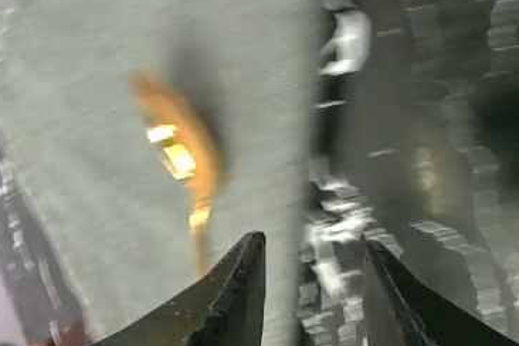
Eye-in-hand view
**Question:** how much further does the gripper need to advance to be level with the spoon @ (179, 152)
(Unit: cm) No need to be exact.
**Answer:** 8 centimetres

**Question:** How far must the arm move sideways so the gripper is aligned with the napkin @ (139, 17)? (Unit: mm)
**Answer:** 76 millimetres left

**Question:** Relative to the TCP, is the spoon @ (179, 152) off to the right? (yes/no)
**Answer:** No

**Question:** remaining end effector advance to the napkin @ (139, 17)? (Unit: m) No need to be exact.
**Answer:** 0.13 metres

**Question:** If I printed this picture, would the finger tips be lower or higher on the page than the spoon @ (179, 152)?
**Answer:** Lower

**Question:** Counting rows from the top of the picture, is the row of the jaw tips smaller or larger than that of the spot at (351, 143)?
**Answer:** Larger

